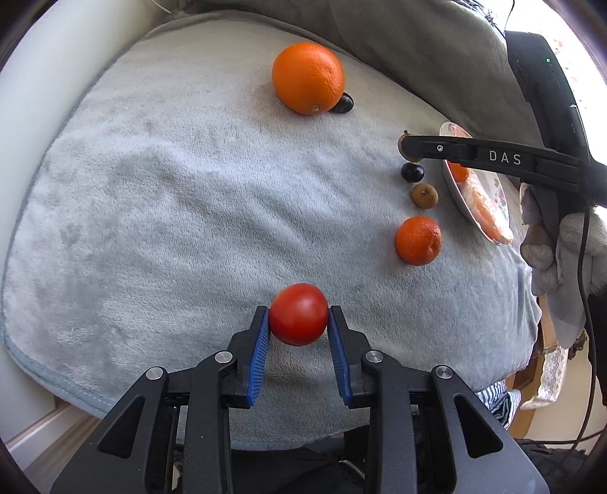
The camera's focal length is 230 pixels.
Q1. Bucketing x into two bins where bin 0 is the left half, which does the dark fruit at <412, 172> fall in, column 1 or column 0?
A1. Column 1.

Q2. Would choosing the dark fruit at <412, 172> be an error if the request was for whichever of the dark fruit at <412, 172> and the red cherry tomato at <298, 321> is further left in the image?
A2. Yes.

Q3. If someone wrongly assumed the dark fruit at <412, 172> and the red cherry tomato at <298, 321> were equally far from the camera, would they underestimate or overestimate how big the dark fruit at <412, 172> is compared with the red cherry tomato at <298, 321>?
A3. Underestimate.

